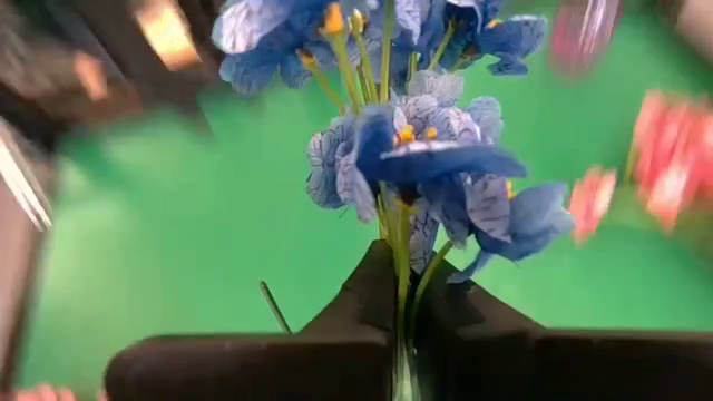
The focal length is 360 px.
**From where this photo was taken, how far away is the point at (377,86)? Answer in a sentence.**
In camera coordinates, the point at (377,86) has a depth of 102 mm.

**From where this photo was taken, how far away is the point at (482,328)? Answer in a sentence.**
In camera coordinates, the point at (482,328) has a depth of 59 mm.

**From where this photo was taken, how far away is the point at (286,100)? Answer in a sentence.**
In camera coordinates, the point at (286,100) has a depth of 443 mm.

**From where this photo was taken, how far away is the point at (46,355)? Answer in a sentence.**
In camera coordinates, the point at (46,355) has a depth of 349 mm.

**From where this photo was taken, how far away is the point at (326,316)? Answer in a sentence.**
In camera coordinates, the point at (326,316) has a depth of 63 mm.

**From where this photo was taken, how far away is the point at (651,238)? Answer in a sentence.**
In camera coordinates, the point at (651,238) has a depth of 300 mm.

